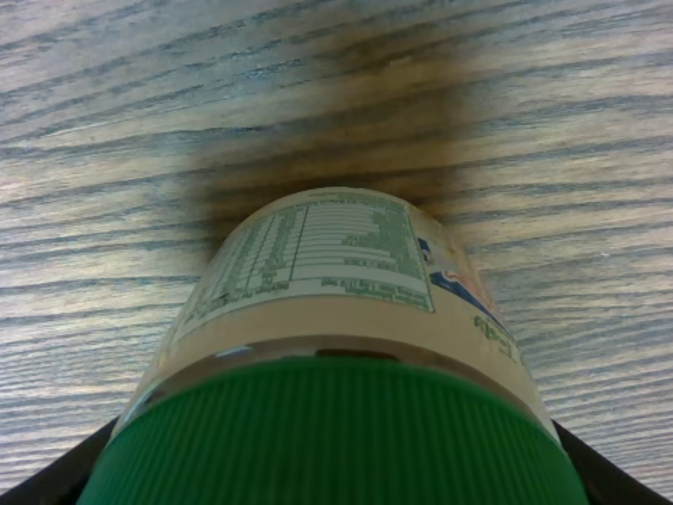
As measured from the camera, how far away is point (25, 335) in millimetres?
127

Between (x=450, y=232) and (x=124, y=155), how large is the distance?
77 millimetres

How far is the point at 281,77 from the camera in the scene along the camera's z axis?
0.311 ft

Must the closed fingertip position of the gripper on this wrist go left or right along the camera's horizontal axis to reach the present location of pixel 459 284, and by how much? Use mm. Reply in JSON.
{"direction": "right", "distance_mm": 22}

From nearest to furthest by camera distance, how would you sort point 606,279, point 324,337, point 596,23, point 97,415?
point 324,337 < point 596,23 < point 606,279 < point 97,415

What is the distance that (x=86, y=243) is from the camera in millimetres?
113

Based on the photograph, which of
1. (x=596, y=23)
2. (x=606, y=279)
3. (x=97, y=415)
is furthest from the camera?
(x=97, y=415)

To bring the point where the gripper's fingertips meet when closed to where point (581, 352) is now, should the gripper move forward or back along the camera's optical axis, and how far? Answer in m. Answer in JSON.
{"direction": "forward", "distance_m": 0.029}

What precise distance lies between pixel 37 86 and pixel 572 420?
6.46 inches

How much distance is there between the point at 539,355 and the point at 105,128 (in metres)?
0.123

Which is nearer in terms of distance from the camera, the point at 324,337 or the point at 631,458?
the point at 324,337

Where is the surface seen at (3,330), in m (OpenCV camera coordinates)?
(-0.093, 0.022, 0.126)

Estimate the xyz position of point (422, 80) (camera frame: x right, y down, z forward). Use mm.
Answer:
(18, -36, 94)

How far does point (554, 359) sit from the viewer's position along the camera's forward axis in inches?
4.93

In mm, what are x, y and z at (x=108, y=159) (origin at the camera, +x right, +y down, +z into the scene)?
(-52, -21, 103)

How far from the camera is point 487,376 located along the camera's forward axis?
0.065 meters

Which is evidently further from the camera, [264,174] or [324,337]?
[264,174]

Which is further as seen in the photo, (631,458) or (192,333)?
(631,458)

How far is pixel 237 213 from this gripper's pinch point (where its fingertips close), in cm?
5.2

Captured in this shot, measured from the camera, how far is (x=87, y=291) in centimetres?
12.0

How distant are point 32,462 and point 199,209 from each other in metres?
0.113

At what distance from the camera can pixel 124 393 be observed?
0.136 meters

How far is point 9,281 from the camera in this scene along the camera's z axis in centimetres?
11.9

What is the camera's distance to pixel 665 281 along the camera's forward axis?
0.113 metres

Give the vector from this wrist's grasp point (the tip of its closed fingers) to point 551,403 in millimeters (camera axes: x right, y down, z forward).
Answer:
(62, 10, 37)

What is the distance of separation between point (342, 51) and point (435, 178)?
1.34 inches
